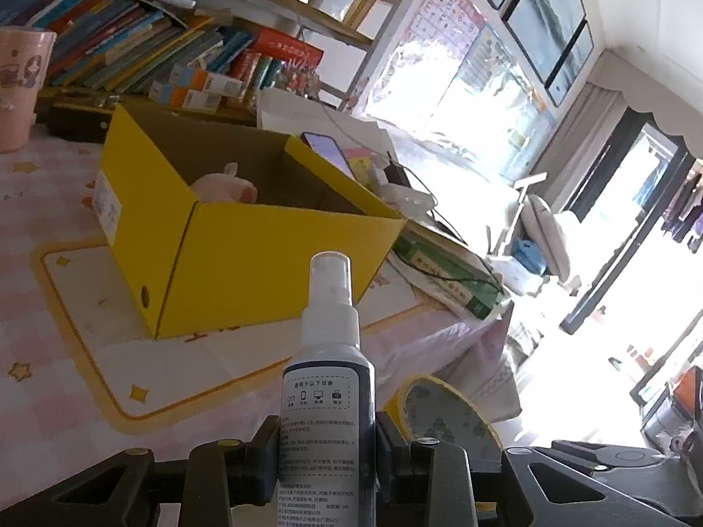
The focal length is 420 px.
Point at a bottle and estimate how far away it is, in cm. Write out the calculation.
Location: (328, 418)
Opposite edges: (282, 396), (374, 395)
Apparent size = √((374 − 282)² + (396 − 395)²) = 92 px
True size ≈ 3.0 cm
Distance from the camera = focal length × true size / apparent size = 420 × 3.0 / 92 = 13.7 cm
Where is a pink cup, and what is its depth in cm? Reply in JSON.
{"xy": [12, 90], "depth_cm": 35.1}
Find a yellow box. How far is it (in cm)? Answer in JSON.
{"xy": [238, 226], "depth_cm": 28.1}
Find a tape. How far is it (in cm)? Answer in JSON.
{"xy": [441, 418], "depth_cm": 24.5}
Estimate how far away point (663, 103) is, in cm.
252.7
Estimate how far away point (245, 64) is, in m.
0.798
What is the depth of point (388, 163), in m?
0.850
